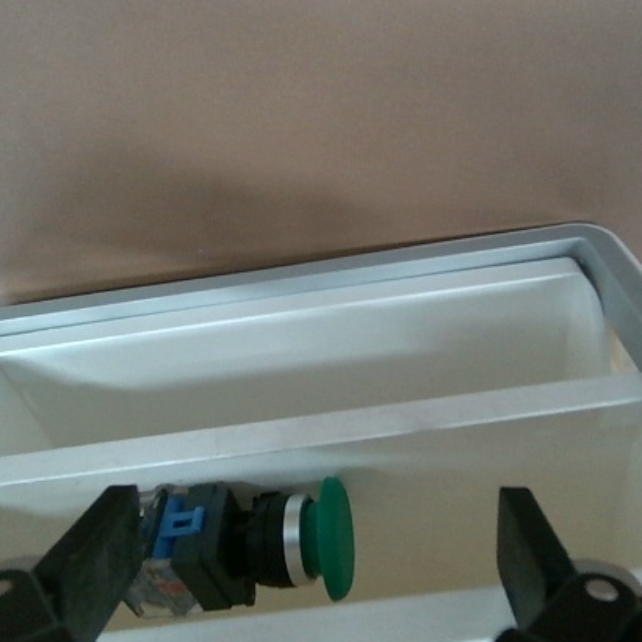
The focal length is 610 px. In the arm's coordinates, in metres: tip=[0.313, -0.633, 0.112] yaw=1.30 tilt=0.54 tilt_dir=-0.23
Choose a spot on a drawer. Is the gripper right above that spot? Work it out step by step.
Drawer: pixel (321, 434)
Going straight down, the gripper lands at: (321, 428)
Error right in the picture: about 0.000 m
Error up in the picture: about -0.004 m
Picture right, in the arm's axes = (cos(yaw), sin(yaw)) = (cos(1.30), sin(1.30)) = (0.267, 0.964)
Picture up, in the arm's axes = (-sin(yaw), cos(yaw)) = (-0.964, 0.267)
Move = error right * picture right + error up * picture up = 0.000 * (0.267, 0.964) + (-0.004) * (-0.964, 0.267) = (0.004, -0.001) m
Goal = tip + move = (0.313, -0.633) + (0.004, -0.001) = (0.317, -0.634) m
Distance to move = sqrt(0.004^2 + (-0.001)^2) = 0.004 m
Lined up (within 0.02 m)? 0.004 < 0.02, so yes
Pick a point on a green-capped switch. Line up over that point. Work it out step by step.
Green-capped switch: pixel (262, 542)
Going straight down, the gripper lands at: (321, 428)
Error right in the picture: about -0.021 m
Error up in the picture: about -0.030 m
Picture right, in the arm's axes = (cos(yaw), sin(yaw)) = (cos(1.30), sin(1.30)) = (0.267, 0.964)
Picture up, in the arm's axes = (-sin(yaw), cos(yaw)) = (-0.964, 0.267)
Move = error right * picture right + error up * picture up = -0.021 * (0.267, 0.964) + (-0.030) * (-0.964, 0.267) = (0.023, -0.028) m
Goal = tip + move = (0.313, -0.633) + (0.023, -0.028) = (0.336, -0.661) m
Distance to move = sqrt(0.023^2 + (-0.028)^2) = 0.036 m
Lined up to begin with (within 0.02 m)? 0.036 >= 0.02, so no
